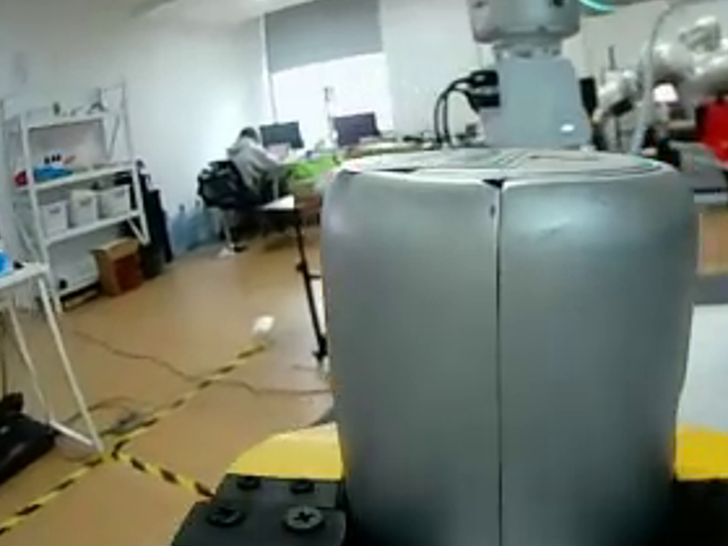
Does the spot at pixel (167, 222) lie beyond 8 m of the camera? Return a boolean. false
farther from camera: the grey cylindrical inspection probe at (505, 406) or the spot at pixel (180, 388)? the spot at pixel (180, 388)
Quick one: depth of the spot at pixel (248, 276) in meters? 4.21 m
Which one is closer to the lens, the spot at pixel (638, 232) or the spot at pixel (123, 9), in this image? the spot at pixel (638, 232)
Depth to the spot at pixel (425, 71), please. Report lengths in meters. 4.78 m
